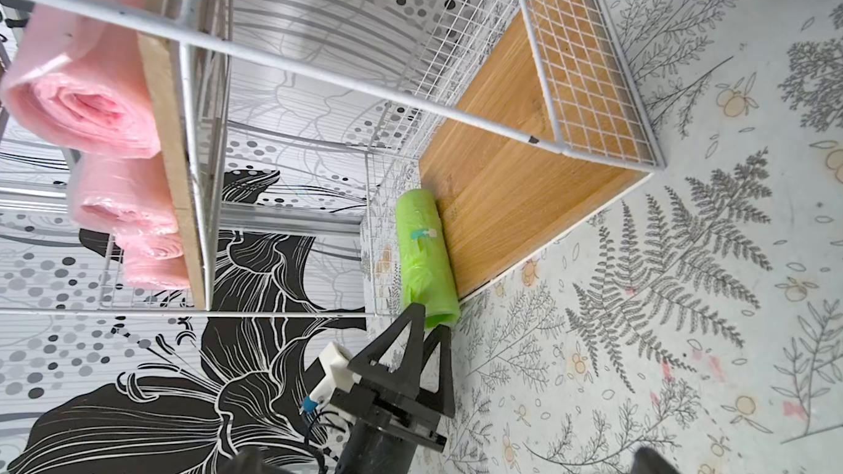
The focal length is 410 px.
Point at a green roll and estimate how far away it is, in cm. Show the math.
Pixel: (429, 286)
Opposite edges: (400, 263), (447, 254)
Apparent span = sqrt((447 - 400)^2 + (263 - 254)^2) = 48 px
True span ≈ 5.1 cm
Distance = focal length * true span / apparent span = 410 * 5.1 / 48 = 43.6 cm
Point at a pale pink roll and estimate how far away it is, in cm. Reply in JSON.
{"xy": [117, 191], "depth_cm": 21.0}
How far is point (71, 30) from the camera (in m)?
0.152
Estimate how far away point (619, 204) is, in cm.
27.4
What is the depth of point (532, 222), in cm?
33.4
